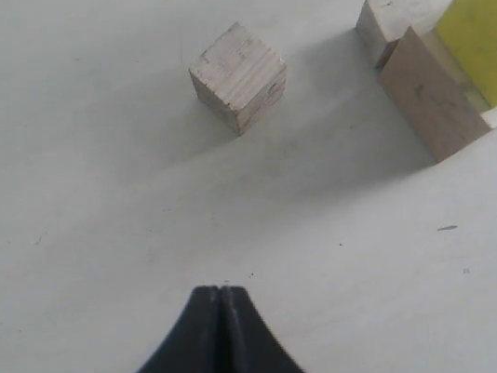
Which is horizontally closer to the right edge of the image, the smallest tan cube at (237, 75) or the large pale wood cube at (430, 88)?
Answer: The large pale wood cube.
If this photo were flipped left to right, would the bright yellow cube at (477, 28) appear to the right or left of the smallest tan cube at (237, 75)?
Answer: Left.
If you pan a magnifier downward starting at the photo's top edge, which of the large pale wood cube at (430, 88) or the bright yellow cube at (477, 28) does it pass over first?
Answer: The bright yellow cube.
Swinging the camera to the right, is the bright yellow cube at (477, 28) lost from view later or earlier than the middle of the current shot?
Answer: Later.
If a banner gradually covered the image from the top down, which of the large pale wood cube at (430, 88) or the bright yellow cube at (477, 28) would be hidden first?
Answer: The bright yellow cube.
